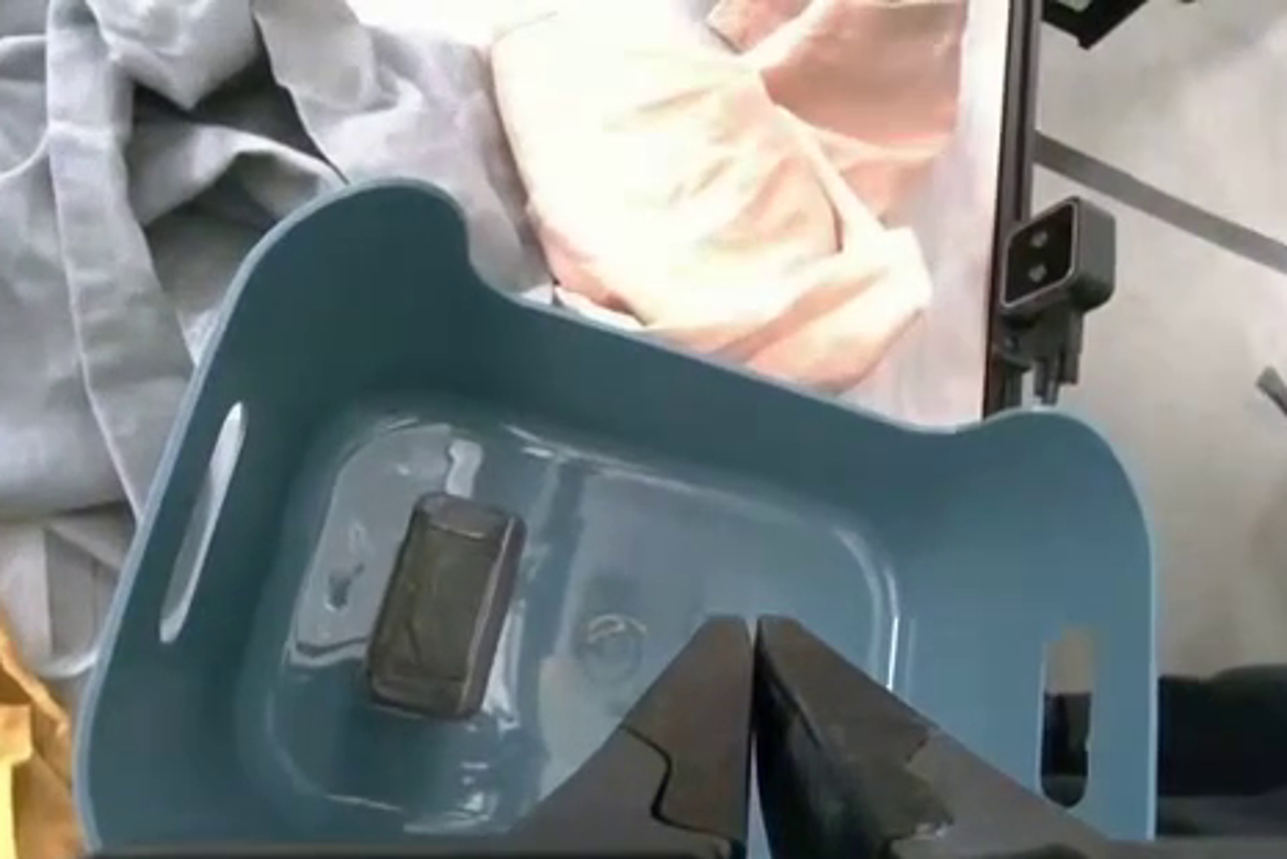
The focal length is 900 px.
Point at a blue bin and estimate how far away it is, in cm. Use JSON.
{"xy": [713, 495], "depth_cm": 36.5}
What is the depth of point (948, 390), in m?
0.422
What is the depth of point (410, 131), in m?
0.315
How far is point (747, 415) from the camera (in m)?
0.321
